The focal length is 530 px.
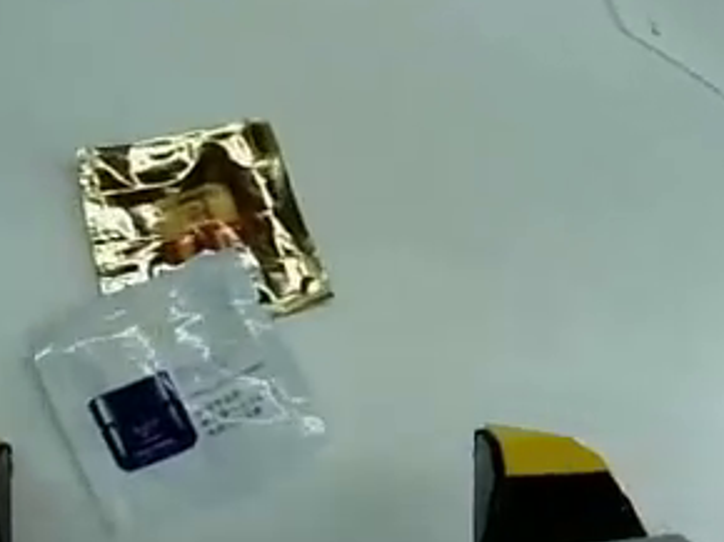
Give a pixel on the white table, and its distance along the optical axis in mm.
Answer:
(435, 23), 227 mm

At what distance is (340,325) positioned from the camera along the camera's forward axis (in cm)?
16.3

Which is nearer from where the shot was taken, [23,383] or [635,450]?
[23,383]

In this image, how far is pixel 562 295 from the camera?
198 millimetres

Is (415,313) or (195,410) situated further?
(415,313)

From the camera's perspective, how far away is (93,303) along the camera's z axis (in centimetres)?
13.8

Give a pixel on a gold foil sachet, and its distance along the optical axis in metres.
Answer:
[198,216], 0.157 metres

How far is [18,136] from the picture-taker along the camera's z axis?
0.144 metres

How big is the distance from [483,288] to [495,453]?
93 mm

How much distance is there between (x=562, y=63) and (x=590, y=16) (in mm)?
72

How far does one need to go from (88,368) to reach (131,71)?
0.349ft

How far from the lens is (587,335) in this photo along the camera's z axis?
0.646ft

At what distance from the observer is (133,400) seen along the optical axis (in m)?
0.134

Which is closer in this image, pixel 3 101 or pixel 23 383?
pixel 23 383

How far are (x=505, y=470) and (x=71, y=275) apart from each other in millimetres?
126

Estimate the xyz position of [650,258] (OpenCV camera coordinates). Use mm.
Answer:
(139, -1, 226)

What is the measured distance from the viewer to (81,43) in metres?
0.163

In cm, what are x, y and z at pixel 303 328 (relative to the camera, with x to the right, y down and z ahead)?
(-1.7, 1.7, 15.9)

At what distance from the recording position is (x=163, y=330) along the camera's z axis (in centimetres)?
14.3

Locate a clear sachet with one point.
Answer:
(178, 388)
